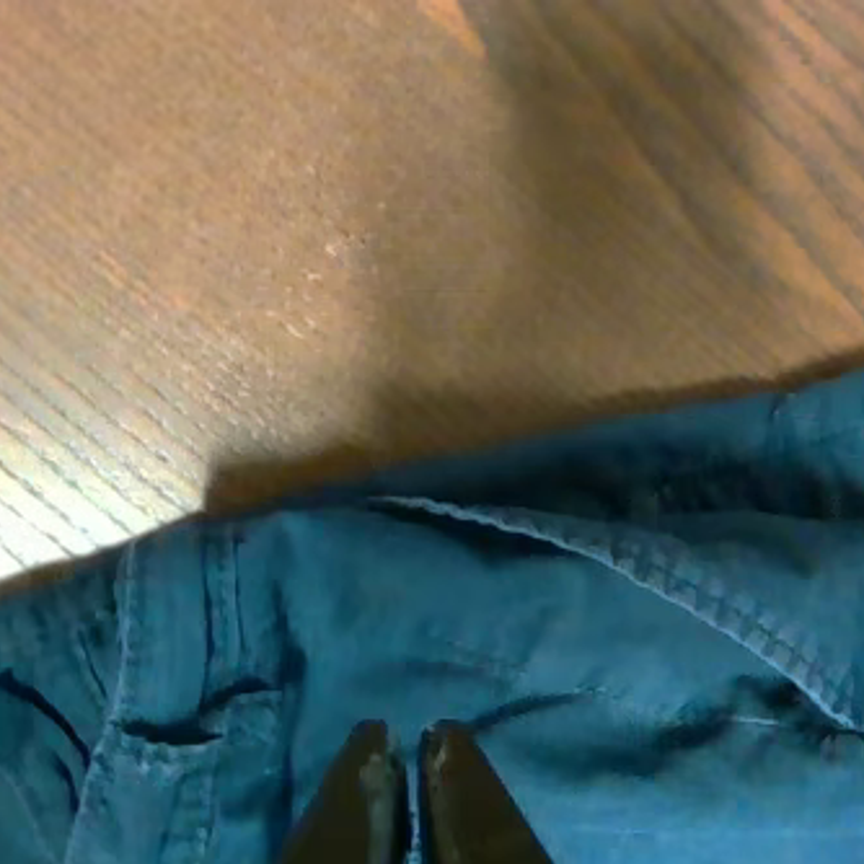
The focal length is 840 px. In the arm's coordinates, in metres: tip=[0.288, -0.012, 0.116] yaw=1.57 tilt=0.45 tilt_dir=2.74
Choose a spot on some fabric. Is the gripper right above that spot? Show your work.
Fabric: at (816, 624)
Going straight down, the gripper lands at: (330, 597)
Gap right in the picture: about 0.113 m
Gap up in the picture: about -0.007 m
Picture right, in the arm's axes = (cos(yaw), sin(yaw)) = (cos(1.57), sin(1.57)) = (0.001, 1.000)
Picture up, in the arm's axes = (-sin(yaw), cos(yaw)) = (-1.000, 0.001)
Move = gap right * picture right + gap up * picture up = 0.113 * (0.001, 1.000) + (-0.007) * (-1.000, 0.001) = (0.007, 0.113) m
Target = tip + move = (0.288, -0.012) + (0.007, 0.113) = (0.295, 0.101) m
Length of the move = sqrt(0.007^2 + 0.113^2) = 0.113 m
Lined up (within 0.02 m)? 0.113 >= 0.02, so no
